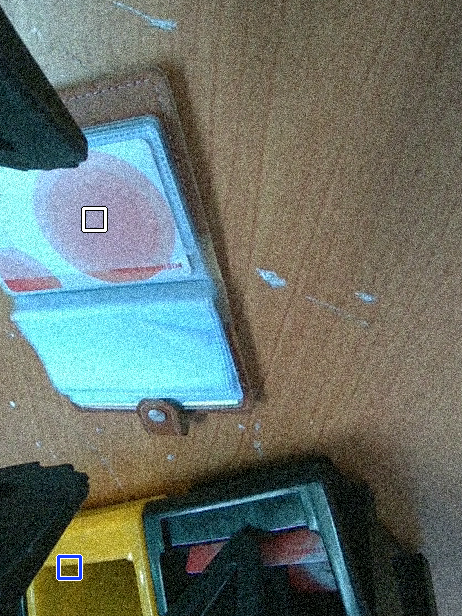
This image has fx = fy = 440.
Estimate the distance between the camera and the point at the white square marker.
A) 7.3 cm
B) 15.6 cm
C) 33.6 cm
B
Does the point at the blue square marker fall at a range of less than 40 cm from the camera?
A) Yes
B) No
A
